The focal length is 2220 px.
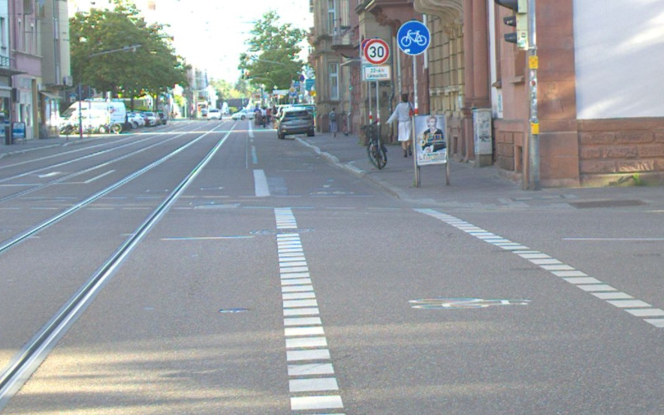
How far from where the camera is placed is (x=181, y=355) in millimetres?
13472

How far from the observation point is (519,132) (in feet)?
138

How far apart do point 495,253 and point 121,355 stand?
8.08 m

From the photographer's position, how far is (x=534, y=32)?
4020 cm

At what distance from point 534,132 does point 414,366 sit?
91.1ft

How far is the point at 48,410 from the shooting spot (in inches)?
444

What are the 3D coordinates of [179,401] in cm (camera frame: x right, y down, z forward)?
(-78, 98, 1138)

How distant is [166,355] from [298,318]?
6.73 feet

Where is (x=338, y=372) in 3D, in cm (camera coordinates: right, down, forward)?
(4, 90, 1225)

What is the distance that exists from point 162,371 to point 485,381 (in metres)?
2.06

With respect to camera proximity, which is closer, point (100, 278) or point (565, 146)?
point (100, 278)

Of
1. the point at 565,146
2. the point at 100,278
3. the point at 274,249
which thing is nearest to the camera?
the point at 100,278

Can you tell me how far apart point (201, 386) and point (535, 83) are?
28.9m

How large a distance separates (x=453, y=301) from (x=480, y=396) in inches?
205

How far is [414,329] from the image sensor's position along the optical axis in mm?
14374

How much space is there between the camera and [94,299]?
59.2 feet

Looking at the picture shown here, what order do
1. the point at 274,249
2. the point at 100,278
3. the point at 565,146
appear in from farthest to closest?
the point at 565,146
the point at 274,249
the point at 100,278

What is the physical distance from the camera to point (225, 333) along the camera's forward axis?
1458cm

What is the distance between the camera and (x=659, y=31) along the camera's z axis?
36343 mm

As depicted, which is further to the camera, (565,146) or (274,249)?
(565,146)

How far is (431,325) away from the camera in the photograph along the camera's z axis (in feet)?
48.2

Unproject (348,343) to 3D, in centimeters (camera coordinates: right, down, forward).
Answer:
(10, 83, 1366)
